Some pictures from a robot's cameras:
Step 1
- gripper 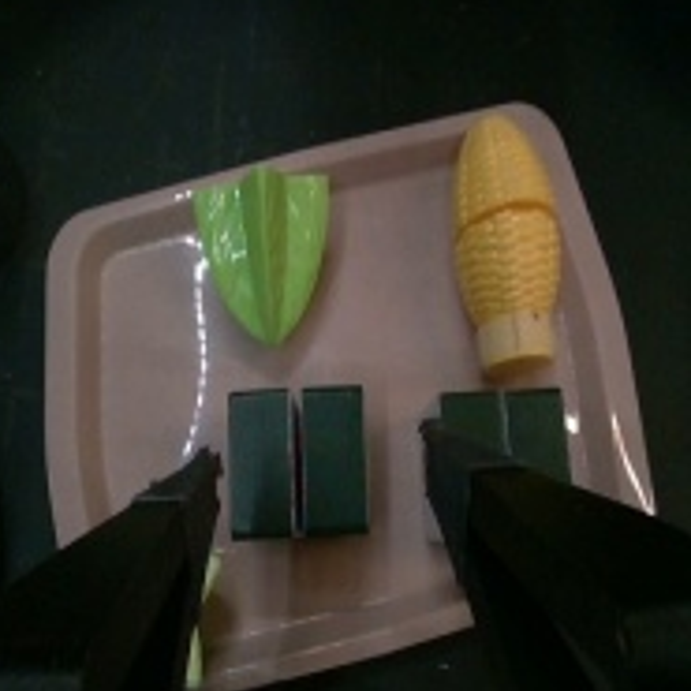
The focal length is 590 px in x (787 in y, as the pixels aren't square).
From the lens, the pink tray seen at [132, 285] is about 9.1 inches away.
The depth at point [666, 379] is 9.2 inches.
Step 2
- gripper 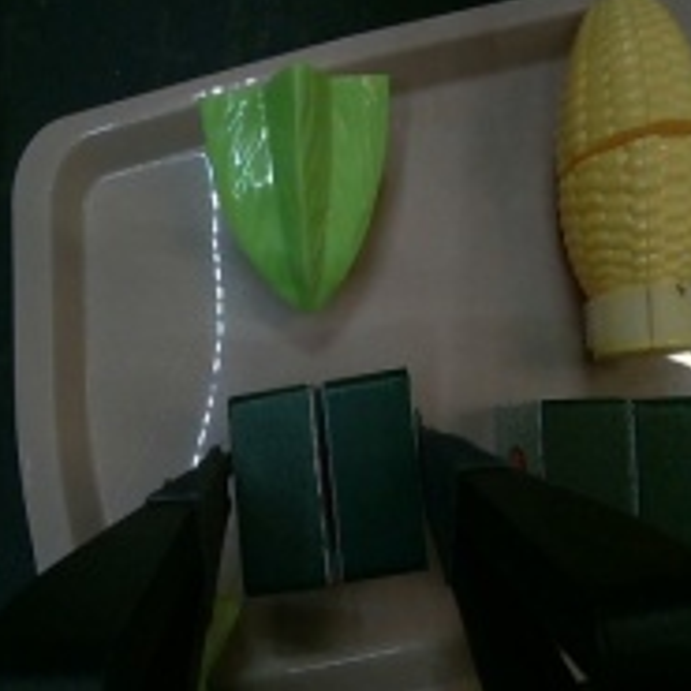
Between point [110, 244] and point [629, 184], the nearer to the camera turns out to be point [629, 184].
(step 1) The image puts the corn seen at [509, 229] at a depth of 8.1 inches.
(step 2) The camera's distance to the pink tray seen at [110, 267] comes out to 6.9 inches.
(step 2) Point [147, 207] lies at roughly 7.0 inches from the camera.
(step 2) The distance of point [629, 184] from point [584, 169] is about 0.5 inches.
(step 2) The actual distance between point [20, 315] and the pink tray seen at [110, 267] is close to 1.1 inches.
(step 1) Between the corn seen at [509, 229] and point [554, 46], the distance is 3.7 inches.
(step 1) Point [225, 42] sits 10.1 inches from the camera.
